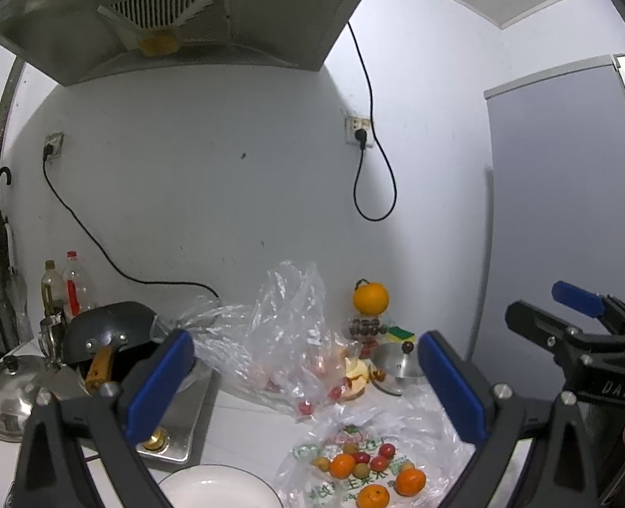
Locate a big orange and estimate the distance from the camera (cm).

x=370, y=298, 68.4 cm

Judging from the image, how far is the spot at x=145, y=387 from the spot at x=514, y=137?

85.1 cm.

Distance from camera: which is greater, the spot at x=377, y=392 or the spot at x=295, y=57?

The spot at x=295, y=57.

